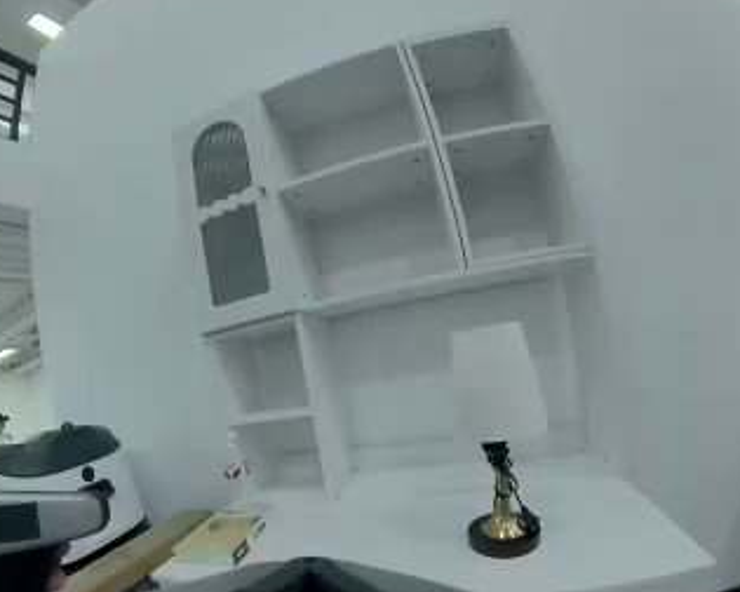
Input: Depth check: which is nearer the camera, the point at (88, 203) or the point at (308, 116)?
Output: That would be the point at (308, 116).
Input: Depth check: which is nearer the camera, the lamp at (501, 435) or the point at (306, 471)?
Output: That would be the lamp at (501, 435).
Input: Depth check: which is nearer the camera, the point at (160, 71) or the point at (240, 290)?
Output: That would be the point at (240, 290).
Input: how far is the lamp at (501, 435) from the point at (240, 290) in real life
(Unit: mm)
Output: 721mm or so.
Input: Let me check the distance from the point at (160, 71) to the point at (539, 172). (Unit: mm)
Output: 1639mm or so.
